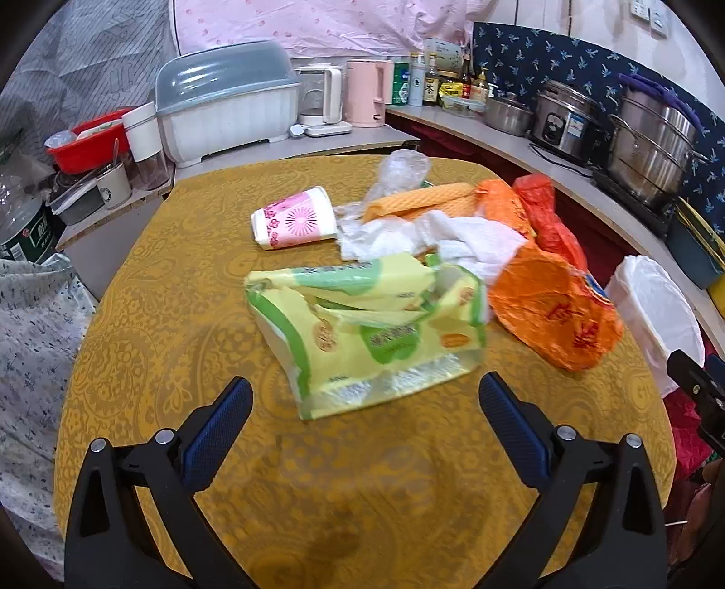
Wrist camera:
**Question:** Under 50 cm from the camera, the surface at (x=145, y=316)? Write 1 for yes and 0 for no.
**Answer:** 1

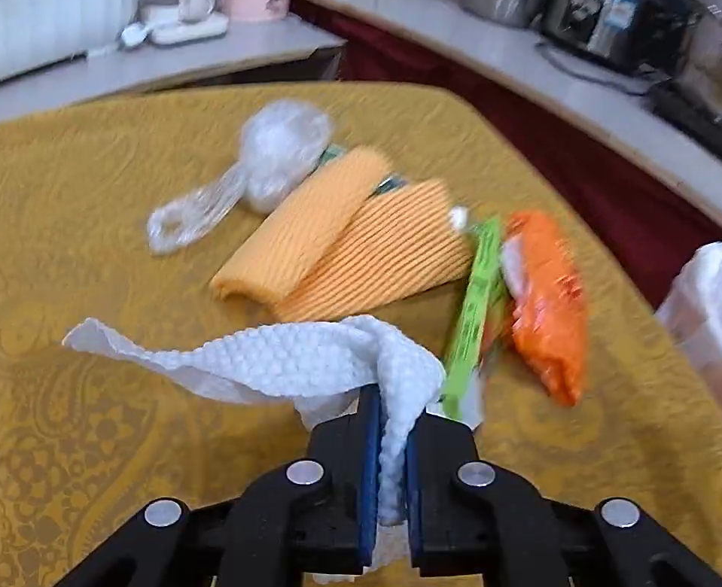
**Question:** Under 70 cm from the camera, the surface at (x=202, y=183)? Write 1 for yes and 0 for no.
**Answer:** 1

